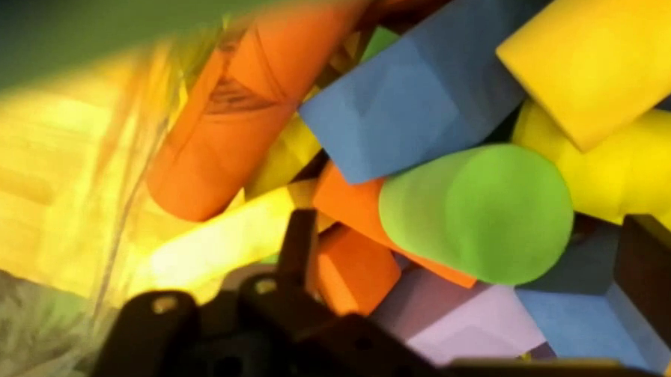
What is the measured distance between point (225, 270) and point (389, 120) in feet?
0.316

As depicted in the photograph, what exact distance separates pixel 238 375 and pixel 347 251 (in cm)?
13.1

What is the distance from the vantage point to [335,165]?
0.695 ft

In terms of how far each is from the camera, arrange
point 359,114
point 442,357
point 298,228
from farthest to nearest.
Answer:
point 442,357, point 359,114, point 298,228

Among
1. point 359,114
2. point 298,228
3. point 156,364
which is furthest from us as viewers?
point 359,114

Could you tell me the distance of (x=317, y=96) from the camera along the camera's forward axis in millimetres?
186

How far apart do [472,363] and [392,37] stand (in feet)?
0.365

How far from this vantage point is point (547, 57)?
0.138 meters

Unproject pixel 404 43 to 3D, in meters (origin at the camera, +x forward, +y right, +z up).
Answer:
(0.159, 0.020, 0.043)

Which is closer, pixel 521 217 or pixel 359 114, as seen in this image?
pixel 521 217

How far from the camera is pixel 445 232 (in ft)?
0.475

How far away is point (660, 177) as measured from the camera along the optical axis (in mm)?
152

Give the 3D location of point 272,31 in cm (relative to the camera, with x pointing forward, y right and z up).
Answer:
(17.8, -2.0, 5.1)

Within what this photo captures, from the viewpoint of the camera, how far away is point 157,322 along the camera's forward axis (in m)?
0.101

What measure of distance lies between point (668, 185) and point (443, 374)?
4.33 inches

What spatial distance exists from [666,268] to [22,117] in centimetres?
41.7

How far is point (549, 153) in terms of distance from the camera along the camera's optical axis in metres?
0.164

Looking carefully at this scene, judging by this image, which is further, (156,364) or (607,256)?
(607,256)

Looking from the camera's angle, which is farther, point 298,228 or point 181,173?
point 181,173

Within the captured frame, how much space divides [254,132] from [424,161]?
2.50 inches

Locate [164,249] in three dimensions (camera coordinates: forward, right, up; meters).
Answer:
(0.233, -0.070, -0.025)

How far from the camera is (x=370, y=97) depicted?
0.174 m

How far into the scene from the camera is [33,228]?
1.541ft
